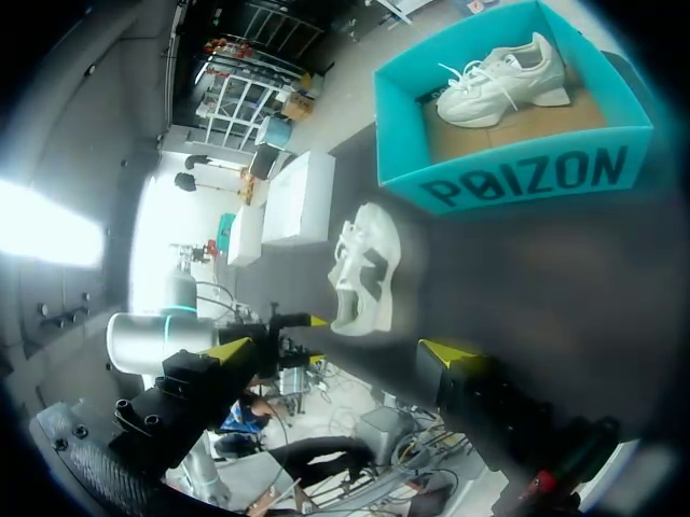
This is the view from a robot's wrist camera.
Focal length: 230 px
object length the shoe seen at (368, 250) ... 28 centimetres
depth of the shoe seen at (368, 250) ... 46 centimetres
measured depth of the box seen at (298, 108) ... 269 centimetres
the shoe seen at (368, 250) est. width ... 12 centimetres
